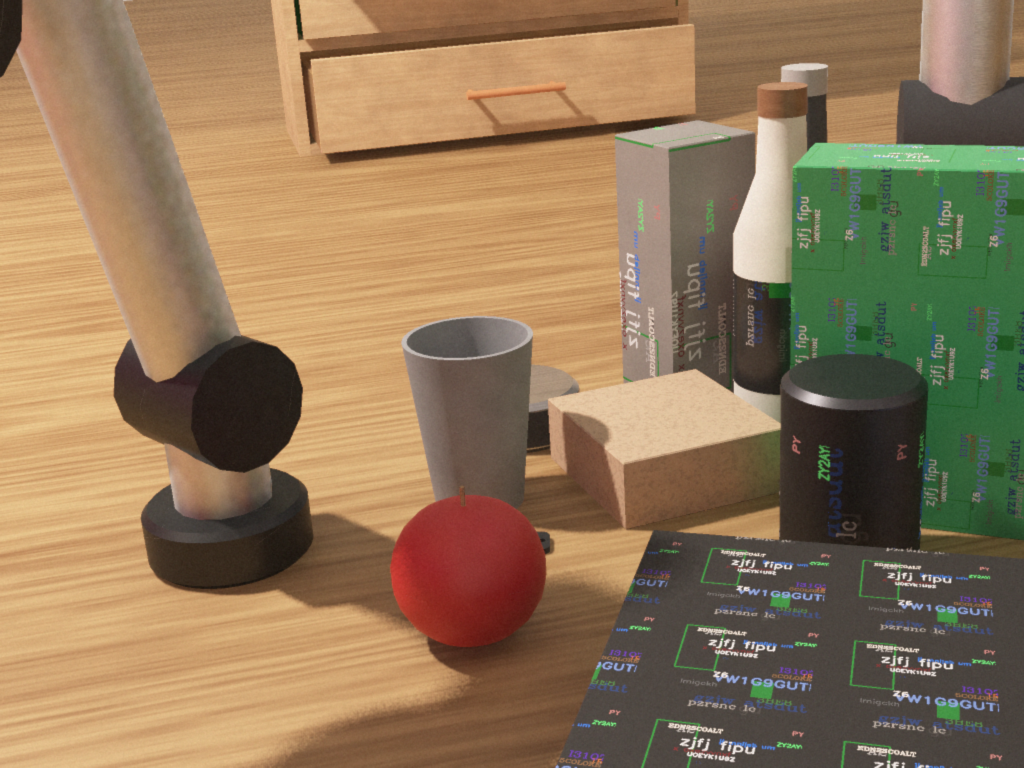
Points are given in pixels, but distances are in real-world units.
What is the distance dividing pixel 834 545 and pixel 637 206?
339 mm

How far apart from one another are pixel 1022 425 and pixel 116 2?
51.4 cm

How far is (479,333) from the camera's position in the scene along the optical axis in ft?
2.742

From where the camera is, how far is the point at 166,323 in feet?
2.317

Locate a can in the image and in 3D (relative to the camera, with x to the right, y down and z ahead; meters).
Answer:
(852, 452), at (0.170, 0.034, 0.673)

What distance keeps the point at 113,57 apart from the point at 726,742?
0.422 metres

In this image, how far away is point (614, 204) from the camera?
1530mm

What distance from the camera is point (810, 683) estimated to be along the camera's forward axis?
53.9cm

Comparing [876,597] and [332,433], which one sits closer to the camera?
[876,597]

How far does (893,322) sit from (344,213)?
3.101 feet

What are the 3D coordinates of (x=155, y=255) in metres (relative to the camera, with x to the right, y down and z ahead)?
(-0.182, -0.066, 0.688)

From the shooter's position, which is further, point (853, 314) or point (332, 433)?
point (332, 433)

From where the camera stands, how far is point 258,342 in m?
0.728

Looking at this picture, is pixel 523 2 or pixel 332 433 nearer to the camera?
pixel 332 433

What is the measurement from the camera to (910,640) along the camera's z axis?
0.564 meters

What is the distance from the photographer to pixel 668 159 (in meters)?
0.866

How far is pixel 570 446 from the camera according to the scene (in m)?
0.851

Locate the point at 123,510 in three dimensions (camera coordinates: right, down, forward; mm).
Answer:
(-247, 80, 857)
